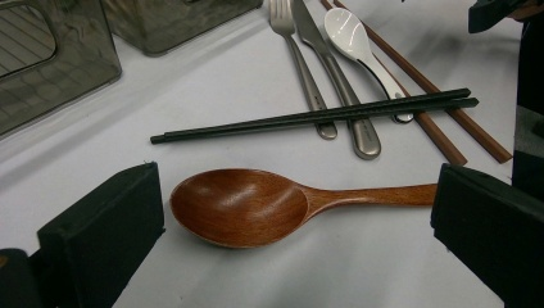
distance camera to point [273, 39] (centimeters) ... 26
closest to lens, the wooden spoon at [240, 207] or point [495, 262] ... point [495, 262]
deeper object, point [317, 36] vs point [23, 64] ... point [317, 36]
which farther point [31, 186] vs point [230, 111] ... point [230, 111]
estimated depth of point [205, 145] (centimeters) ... 17
